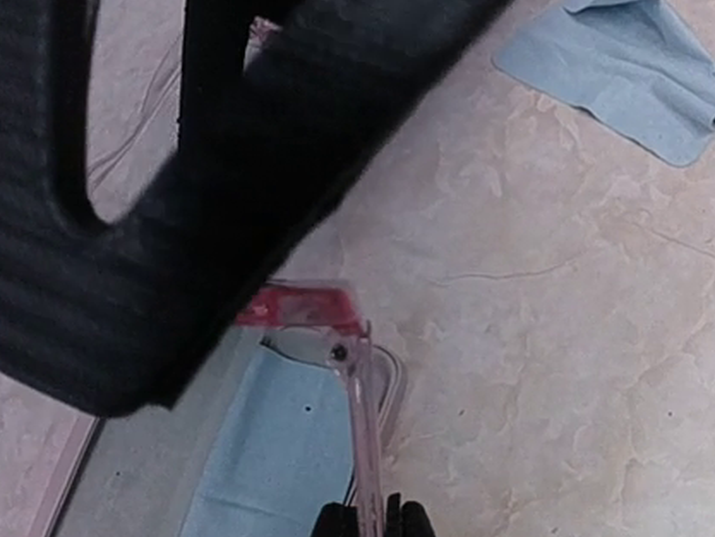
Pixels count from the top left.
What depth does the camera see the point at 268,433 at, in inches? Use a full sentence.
The depth of the point at 268,433 is 10.9 in.
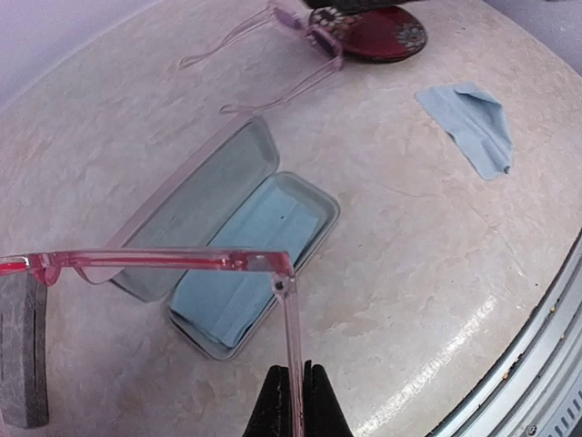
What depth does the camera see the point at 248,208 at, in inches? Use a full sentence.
The depth of the point at 248,208 is 10.8 in.
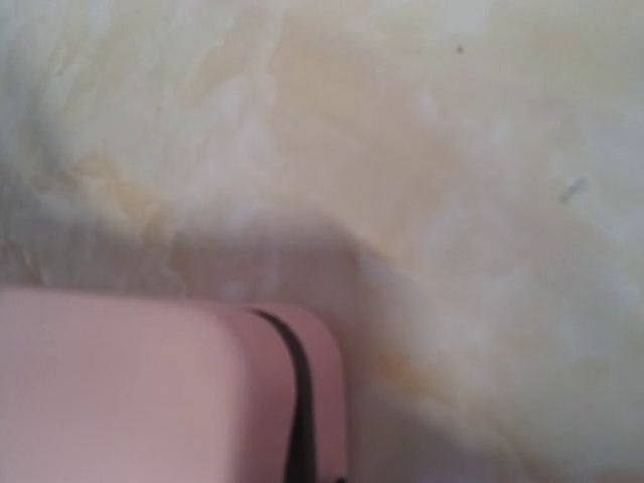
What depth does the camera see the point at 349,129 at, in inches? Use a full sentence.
The depth of the point at 349,129 is 4.4 in.
